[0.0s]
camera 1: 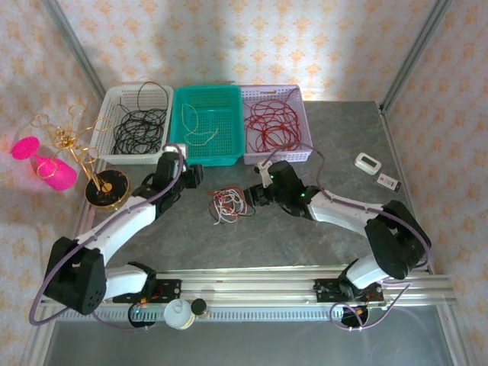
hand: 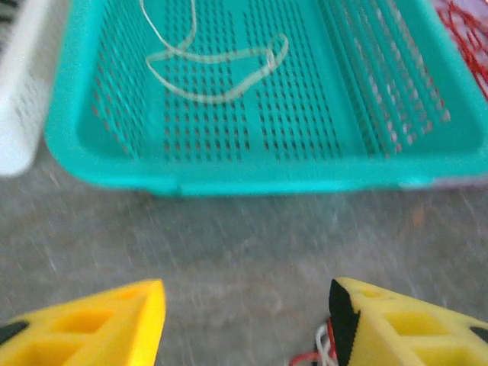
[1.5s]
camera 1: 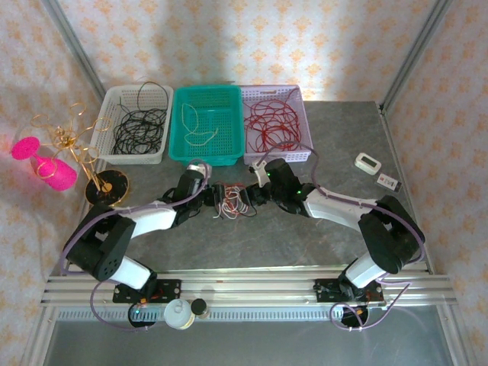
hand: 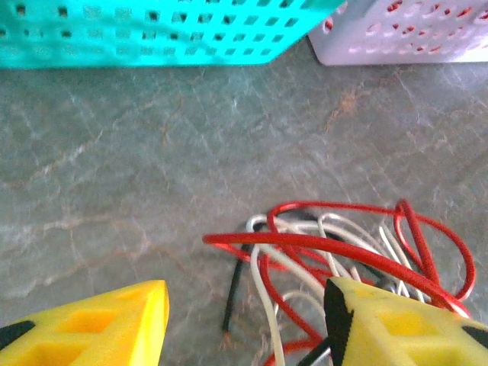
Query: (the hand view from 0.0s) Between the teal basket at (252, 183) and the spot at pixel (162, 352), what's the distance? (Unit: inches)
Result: 5 inches.
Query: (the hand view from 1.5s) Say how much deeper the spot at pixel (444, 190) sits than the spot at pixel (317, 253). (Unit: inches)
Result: 2 inches.
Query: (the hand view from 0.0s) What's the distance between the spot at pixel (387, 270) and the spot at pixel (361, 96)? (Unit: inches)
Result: 6 inches.
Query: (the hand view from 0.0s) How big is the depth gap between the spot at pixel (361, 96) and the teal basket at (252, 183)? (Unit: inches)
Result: 6 inches.
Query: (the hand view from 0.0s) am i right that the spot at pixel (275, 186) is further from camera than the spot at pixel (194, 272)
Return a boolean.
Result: False
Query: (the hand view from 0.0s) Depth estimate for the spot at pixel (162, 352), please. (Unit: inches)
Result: 8 inches.
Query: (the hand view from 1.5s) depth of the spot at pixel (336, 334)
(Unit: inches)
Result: 3 inches.
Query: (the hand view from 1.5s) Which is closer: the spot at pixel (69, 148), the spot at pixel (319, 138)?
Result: The spot at pixel (69, 148).
